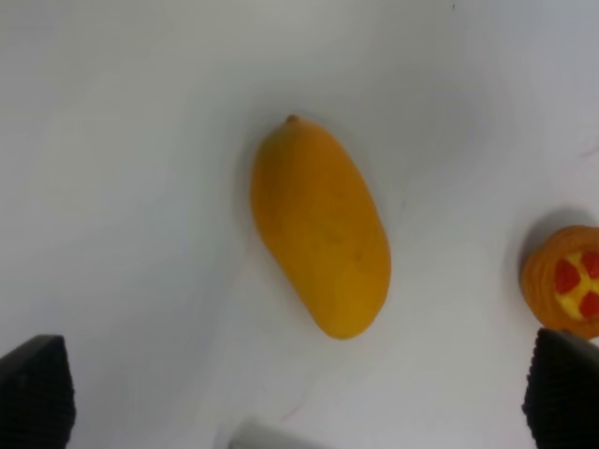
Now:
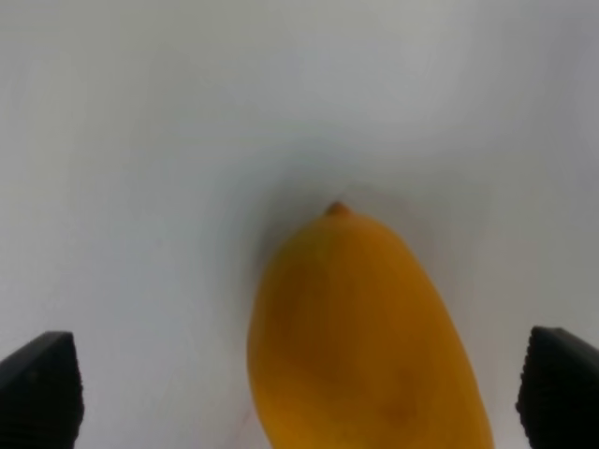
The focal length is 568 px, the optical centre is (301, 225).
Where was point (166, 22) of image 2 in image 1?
[178, 14]
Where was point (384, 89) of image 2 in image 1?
[316, 53]
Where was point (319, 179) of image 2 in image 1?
[282, 111]
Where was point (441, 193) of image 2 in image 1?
[355, 117]
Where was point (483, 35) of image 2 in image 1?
[373, 18]
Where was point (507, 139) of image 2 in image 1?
[392, 83]
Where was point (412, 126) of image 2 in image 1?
[335, 76]
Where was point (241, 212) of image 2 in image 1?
[237, 134]
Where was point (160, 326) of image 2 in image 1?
[195, 207]
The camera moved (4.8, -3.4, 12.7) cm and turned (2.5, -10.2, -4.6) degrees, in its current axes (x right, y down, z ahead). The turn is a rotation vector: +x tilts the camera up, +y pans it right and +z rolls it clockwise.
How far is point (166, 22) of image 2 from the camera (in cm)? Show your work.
In image 1: (178, 14)
Lens distortion: small
With the camera's turn undone = (178, 14) rotated by (-2.5, 10.2, 4.6) degrees = (298, 41)
Shift in x = 298 − 166 = 132 px
Pixels from centre = 298 − 301 = -3 px
Depth = (focal length × move right − pixels from centre × move ahead) ÷ shift = (568 × 4.8 − (-3) × 12.7) ÷ 132 = (2726.4 − (-38.1)) ÷ 132 = 2764.5 ÷ 132 = 20.9 cm
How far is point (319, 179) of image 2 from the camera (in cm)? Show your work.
In image 1: (282, 111)
Lens distortion: small
With the camera's turn undone = (282, 111) rotated by (-2.5, 10.2, 4.6) degrees = (392, 138)
Shift in x = 392 − 319 = 73 px
Pixels from centre = 392 − 301 = 91 px
Depth = (focal length × move right − pixels from centre × move ahead) ÷ shift = (568 × 4.8 − 91 × 12.7) ÷ 73 = (2726.4 − 1155.7) ÷ 73 = 1570.7 ÷ 73 = 21.5 cm
